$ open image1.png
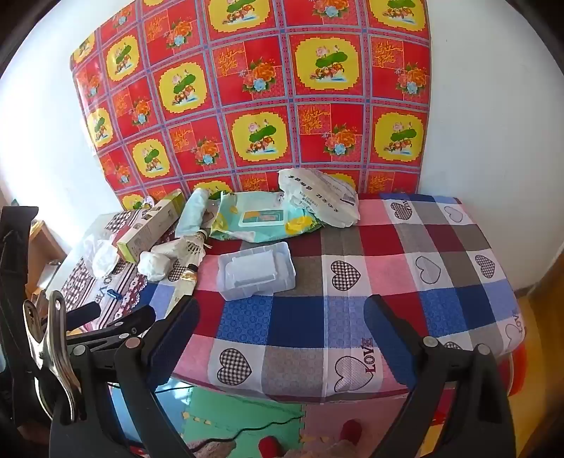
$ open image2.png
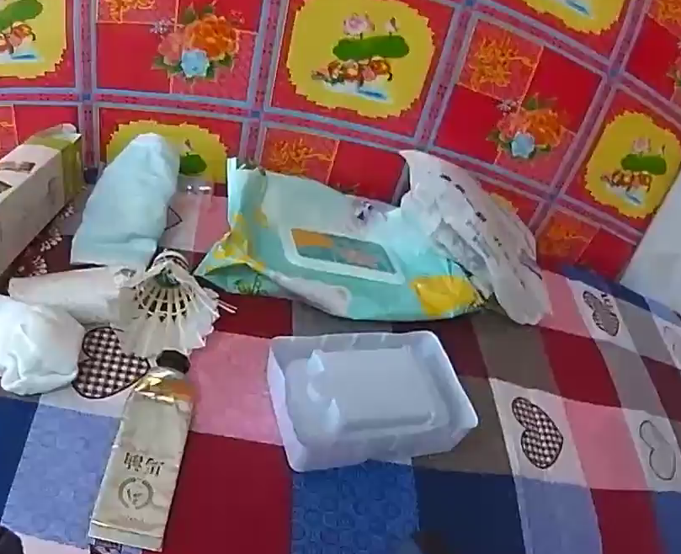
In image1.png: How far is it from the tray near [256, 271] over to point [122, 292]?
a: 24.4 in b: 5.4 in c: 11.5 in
c
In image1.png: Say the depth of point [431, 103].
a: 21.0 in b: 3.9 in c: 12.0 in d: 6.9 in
c
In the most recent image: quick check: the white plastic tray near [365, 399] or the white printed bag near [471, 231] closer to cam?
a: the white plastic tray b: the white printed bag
a
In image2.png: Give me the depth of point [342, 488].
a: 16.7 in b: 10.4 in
b
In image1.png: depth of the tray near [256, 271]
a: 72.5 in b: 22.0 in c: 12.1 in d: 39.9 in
c
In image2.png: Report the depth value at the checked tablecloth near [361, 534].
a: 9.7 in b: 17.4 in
a
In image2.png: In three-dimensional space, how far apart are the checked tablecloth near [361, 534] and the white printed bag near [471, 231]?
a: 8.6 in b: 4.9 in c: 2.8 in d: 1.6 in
a
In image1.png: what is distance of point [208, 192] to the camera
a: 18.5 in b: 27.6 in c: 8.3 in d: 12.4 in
a
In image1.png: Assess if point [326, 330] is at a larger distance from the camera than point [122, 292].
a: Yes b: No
b
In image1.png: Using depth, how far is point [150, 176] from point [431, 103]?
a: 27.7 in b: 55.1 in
a
